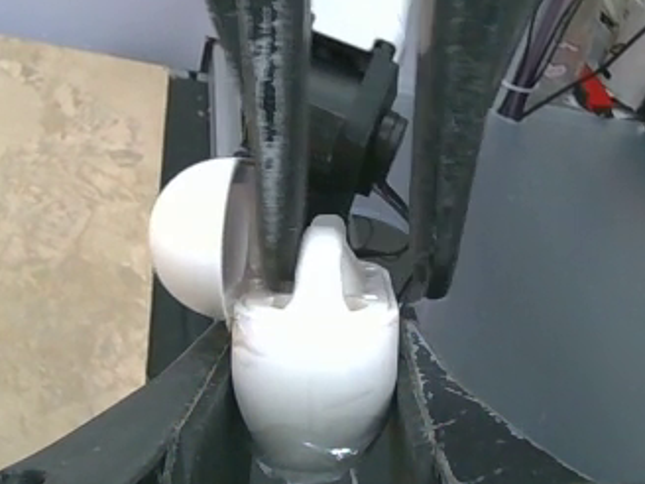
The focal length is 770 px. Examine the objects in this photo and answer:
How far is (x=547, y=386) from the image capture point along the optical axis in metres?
0.47

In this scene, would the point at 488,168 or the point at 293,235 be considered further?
the point at 488,168

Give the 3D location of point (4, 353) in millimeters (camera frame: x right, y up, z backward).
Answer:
(-158, -55, -393)

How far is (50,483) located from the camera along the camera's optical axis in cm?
7.2

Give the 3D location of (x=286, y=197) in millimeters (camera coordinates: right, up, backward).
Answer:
(-5, 6, -108)

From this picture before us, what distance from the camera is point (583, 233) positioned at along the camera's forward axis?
2.031 ft

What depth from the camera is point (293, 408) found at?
0.341 ft

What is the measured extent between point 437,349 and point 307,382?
37.2 cm

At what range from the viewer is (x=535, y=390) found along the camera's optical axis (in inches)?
18.06

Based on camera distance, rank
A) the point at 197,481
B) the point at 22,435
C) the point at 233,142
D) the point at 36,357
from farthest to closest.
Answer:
1. the point at 233,142
2. the point at 36,357
3. the point at 22,435
4. the point at 197,481

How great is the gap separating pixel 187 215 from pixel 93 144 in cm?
46.7

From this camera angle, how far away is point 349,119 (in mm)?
400

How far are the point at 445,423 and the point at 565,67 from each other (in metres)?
0.75

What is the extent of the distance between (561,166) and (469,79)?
63.6cm

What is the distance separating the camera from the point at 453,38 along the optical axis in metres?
0.10

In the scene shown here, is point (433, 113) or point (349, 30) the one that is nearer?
point (433, 113)

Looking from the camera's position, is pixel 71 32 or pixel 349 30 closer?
pixel 349 30

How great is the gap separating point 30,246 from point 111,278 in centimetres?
5.1

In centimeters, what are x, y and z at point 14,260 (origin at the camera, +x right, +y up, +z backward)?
(-17.4, -1.0, -44.3)

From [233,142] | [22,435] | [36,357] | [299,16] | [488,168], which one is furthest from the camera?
[488,168]

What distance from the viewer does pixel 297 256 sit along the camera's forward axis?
109mm

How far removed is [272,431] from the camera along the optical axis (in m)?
0.11

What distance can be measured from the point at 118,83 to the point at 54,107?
69mm
